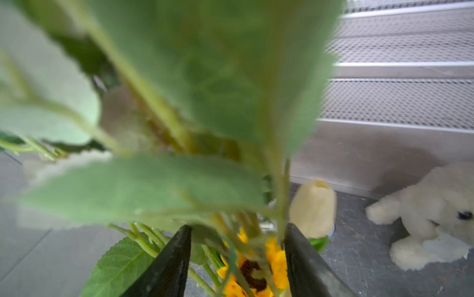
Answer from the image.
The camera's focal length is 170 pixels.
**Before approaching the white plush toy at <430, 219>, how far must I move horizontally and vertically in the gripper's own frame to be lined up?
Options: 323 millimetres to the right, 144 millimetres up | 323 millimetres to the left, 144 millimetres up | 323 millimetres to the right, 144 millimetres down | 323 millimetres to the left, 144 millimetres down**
323 millimetres to the right, 144 millimetres down

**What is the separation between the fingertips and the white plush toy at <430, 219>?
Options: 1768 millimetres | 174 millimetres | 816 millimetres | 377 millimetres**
377 millimetres

